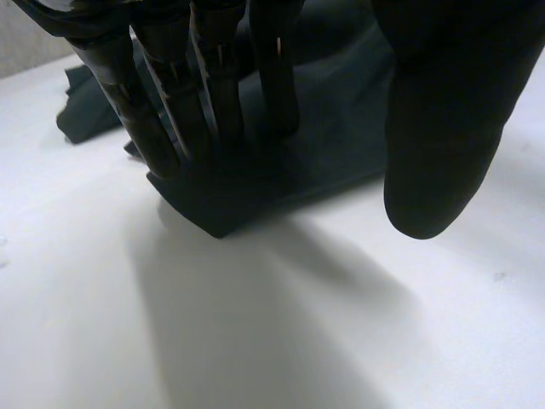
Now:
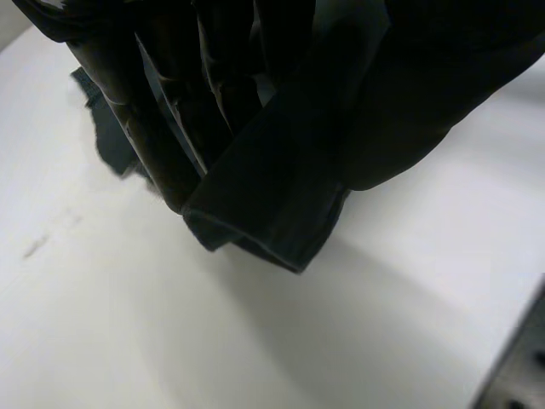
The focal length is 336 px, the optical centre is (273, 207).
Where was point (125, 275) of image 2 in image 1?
out of view
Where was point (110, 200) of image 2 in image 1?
[60, 251]
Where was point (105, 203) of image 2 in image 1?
[52, 252]
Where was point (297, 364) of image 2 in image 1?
out of view
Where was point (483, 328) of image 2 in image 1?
out of view
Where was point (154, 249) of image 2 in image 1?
[68, 372]
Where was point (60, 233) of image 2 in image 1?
out of view
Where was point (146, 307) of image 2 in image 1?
out of view
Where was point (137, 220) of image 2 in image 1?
[75, 301]
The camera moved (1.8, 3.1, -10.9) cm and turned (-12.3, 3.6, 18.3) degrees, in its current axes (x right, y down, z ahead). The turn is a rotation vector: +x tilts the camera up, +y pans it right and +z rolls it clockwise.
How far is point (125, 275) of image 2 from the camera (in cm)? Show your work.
In image 1: out of view, so can't triangulate
Depth by eye ≈ 25.3 cm
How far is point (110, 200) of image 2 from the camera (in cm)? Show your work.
In image 1: (60, 251)
Lens distortion: small
With the camera's turn undone = (60, 251) rotated by (12.3, -3.6, -18.3) degrees = (50, 249)
Disparity in x = 50 - 110 = -60 px
Pixels from centre = 50 - 273 = -223 px
Depth = (focal length × move right - pixels from centre × move ahead) / disparity = (336 × 1.8 - (-223) × (-10.9)) / (-60) = (604.8 - 2430.7) / (-60) = -1825.9 / (-60) = 30.4 cm
